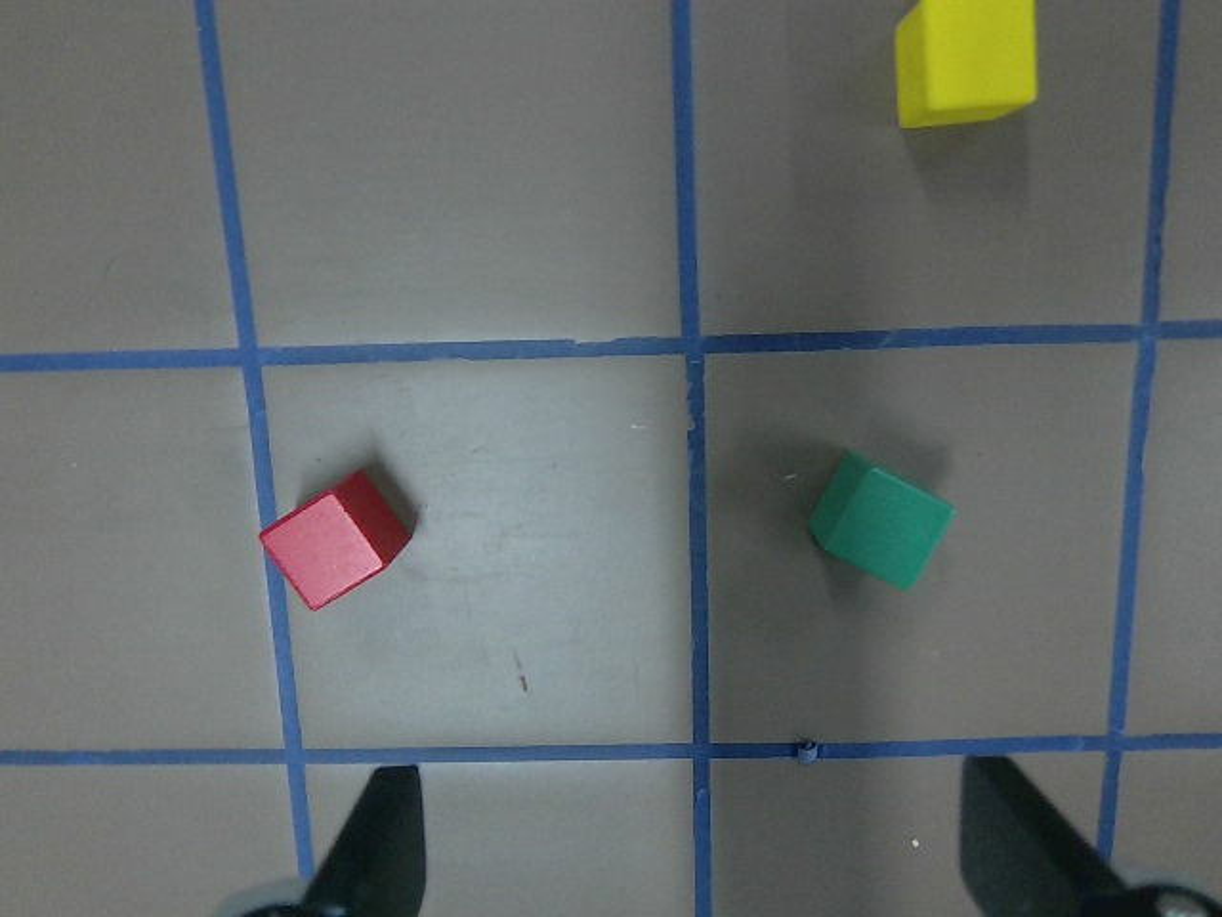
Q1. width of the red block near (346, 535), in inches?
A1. A gripper closing on the red block near (346, 535) needs an opening of about 2.6 in.

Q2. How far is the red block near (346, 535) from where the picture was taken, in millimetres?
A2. The distance from the camera to the red block near (346, 535) is 444 mm.

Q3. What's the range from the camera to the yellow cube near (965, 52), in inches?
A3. Looking through the camera, the yellow cube near (965, 52) is about 15.6 in away.

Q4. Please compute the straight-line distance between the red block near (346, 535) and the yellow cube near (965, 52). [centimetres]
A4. The distance from the red block near (346, 535) to the yellow cube near (965, 52) is 36.9 cm.

